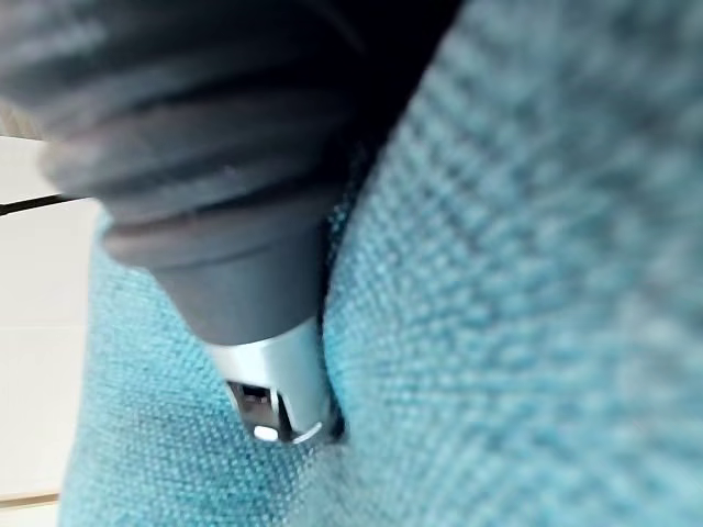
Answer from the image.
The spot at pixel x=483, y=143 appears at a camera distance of 0.046 m.
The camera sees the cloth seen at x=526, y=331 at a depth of 0.043 m.
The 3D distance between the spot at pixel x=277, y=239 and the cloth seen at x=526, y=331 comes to 0.046 m.
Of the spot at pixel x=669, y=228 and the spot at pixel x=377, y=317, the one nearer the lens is the spot at pixel x=669, y=228.
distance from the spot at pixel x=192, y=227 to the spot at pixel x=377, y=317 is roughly 0.040 m
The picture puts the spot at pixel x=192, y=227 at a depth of 0.061 m.
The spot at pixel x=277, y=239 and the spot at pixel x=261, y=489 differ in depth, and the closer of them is the spot at pixel x=277, y=239.
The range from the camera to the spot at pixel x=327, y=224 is 0.076 m.
